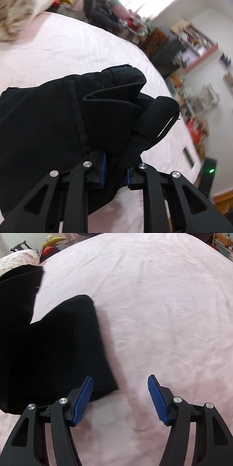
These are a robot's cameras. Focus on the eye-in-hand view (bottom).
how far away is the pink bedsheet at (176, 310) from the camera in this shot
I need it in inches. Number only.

8.4

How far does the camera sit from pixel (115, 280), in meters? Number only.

0.298

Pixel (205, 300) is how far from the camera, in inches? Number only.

7.9

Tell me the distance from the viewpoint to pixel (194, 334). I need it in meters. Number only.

0.184

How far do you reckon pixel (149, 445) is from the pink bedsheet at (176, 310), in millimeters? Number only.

265

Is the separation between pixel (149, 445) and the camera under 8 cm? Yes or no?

no

